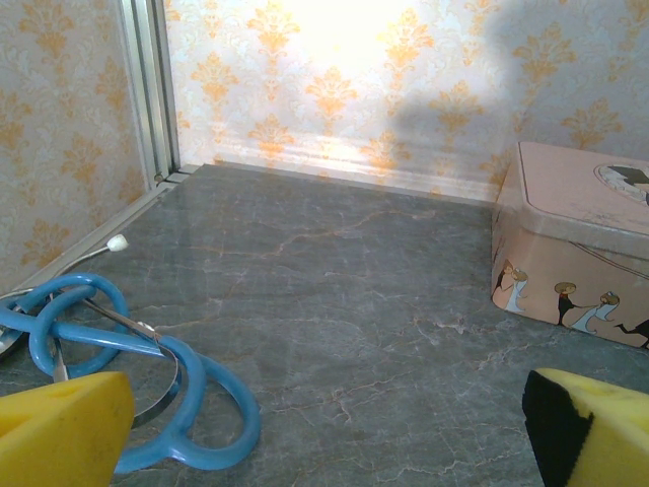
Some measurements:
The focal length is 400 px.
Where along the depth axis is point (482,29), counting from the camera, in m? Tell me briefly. The range from the camera to point (482,29) is 0.401 m.
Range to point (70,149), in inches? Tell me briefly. The z-distance from the camera to point (70,149) is 15.4 in.
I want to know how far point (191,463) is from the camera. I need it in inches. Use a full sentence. From where the picture was taken, point (191,463) is about 6.8 in away.
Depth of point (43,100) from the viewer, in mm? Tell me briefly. In camera coordinates, point (43,100) has a depth of 350 mm.
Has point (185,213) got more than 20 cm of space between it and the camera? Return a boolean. True
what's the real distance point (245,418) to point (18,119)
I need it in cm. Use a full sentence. In the real scene, point (245,418) and point (18,119) are separated by 31.4 cm, point to point.
